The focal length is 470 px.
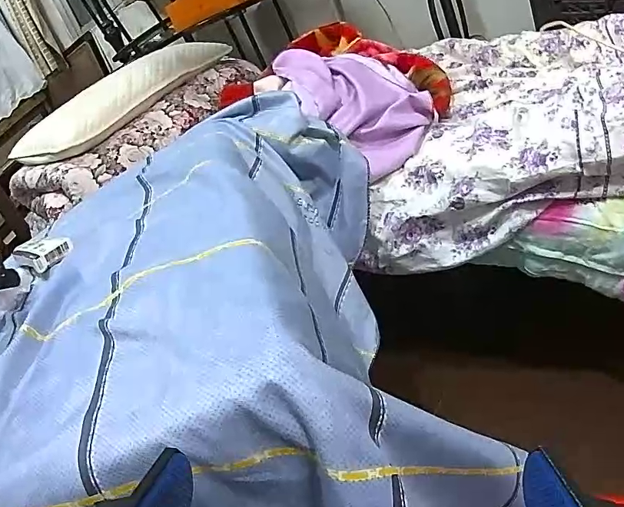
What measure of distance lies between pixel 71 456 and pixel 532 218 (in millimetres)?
509

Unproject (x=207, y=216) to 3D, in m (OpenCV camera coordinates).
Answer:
(-0.076, -0.028, 0.336)

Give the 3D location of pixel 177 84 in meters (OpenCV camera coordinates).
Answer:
(-0.407, -0.516, 1.332)

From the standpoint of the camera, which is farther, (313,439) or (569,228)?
(569,228)

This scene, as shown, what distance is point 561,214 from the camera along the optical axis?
1.605 feet

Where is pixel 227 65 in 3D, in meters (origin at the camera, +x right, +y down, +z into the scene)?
(-0.281, -0.618, 1.449)

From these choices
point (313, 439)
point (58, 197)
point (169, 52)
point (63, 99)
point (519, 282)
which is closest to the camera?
point (313, 439)

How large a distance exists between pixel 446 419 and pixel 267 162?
466 mm

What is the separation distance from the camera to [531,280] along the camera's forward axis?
0.83 m

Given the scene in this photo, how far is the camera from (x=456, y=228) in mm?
572

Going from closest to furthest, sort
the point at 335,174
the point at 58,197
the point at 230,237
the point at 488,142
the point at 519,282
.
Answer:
the point at 230,237 → the point at 488,142 → the point at 335,174 → the point at 519,282 → the point at 58,197

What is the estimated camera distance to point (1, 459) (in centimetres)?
21.5

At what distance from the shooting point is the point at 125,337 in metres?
0.26

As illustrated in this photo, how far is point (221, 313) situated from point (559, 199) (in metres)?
0.43

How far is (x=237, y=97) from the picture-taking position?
48.47 inches

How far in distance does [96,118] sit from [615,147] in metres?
1.19

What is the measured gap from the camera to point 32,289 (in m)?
0.41

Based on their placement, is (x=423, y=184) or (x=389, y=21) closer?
(x=423, y=184)

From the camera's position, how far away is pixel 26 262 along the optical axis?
1.373 feet

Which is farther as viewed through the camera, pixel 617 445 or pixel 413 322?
pixel 413 322

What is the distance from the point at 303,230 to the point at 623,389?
20.85 inches

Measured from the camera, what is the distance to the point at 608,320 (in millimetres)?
688

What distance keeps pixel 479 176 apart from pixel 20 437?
51.5 cm
